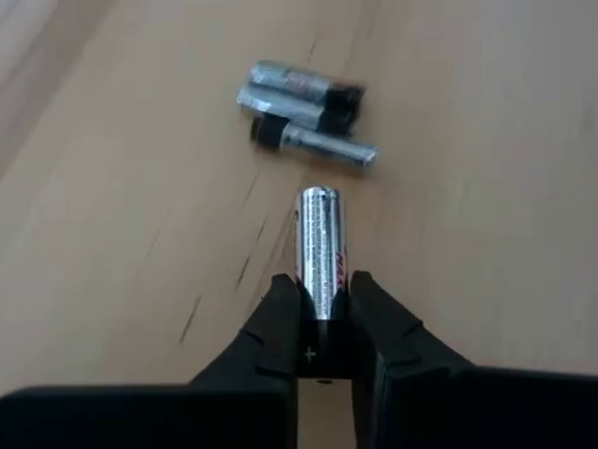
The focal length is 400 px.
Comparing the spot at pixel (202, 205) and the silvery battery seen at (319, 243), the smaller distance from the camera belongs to the silvery battery seen at (319, 243).
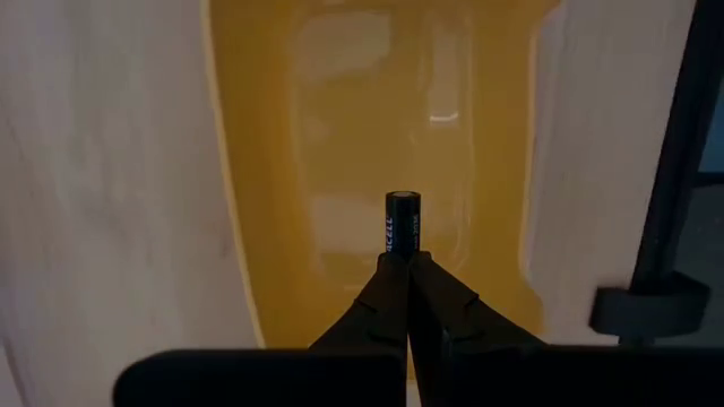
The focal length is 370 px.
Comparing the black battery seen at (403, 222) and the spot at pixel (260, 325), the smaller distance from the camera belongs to the black battery seen at (403, 222).
